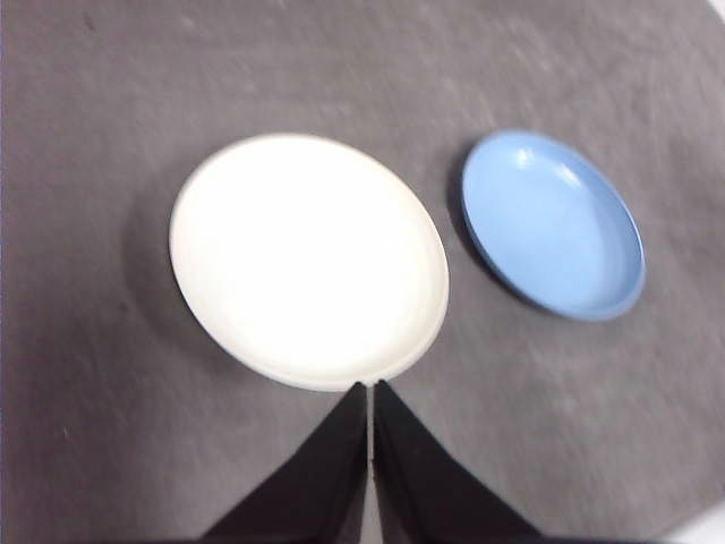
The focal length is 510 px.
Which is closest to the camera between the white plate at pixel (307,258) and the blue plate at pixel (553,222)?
Between the white plate at pixel (307,258) and the blue plate at pixel (553,222), the one more in the foreground is the white plate.
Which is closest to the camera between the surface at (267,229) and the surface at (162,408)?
Between the surface at (267,229) and the surface at (162,408), the one more in the foreground is the surface at (162,408).
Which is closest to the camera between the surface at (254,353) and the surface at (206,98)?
Between the surface at (254,353) and the surface at (206,98), the one more in the foreground is the surface at (254,353).
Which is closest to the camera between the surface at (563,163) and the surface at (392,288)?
Between the surface at (563,163) and the surface at (392,288), the one more in the foreground is the surface at (392,288).
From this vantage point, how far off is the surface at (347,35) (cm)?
The camera sees the surface at (347,35) at a depth of 52.0 cm.
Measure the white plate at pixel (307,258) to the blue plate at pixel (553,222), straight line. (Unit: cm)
The 3D distance between the white plate at pixel (307,258) and the blue plate at pixel (553,222) comes to 25.9 cm.
